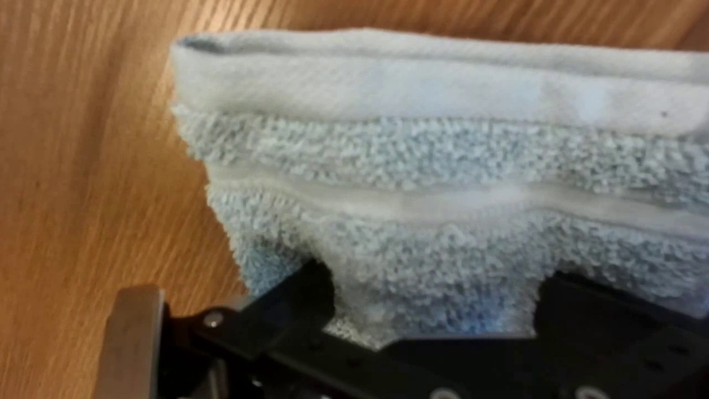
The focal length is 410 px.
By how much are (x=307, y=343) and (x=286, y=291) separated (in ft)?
0.103

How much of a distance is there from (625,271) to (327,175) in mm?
91

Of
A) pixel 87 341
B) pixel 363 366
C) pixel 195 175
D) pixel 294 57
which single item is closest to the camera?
pixel 363 366

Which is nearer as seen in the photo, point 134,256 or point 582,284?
point 582,284

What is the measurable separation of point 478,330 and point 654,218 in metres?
0.062

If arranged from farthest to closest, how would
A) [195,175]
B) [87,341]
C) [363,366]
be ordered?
[87,341] → [195,175] → [363,366]

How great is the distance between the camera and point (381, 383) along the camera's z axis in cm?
7.5

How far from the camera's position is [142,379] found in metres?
0.081

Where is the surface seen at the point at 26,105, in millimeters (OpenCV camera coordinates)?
(-109, -31, 134)

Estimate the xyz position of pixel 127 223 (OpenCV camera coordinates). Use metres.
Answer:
(-0.082, 0.008, 0.147)

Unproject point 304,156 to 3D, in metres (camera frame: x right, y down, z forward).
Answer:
(-0.015, -0.013, 0.118)

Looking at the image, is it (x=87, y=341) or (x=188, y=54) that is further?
(x=87, y=341)

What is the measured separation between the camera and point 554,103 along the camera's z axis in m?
0.108

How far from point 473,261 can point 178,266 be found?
0.106 meters

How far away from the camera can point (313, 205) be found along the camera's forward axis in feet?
0.414

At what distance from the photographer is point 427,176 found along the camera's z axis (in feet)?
0.379

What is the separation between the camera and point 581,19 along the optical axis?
0.343ft

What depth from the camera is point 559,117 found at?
0.109 m

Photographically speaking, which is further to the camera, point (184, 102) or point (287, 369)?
point (184, 102)

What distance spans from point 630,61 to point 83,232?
18.3cm

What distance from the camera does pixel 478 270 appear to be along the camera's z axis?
126 mm

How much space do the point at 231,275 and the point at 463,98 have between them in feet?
0.332

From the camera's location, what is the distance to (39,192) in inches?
5.79
